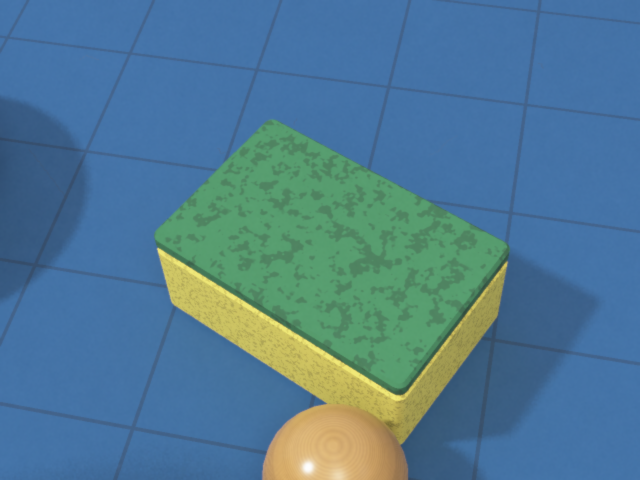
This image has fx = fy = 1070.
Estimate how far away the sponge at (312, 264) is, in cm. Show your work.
Physical size ≈ 9.8 cm
Edges: (191, 196), (469, 352)
Size in the image = √((469 − 191)² + (352 − 196)²) = 319 px
Distance from the camera = focal length × physical size ÷ size in the image = 1070 × 9.8 ÷ 319 = 32.9 cm
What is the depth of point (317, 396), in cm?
32.7
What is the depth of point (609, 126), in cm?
39.0
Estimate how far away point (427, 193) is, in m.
0.375
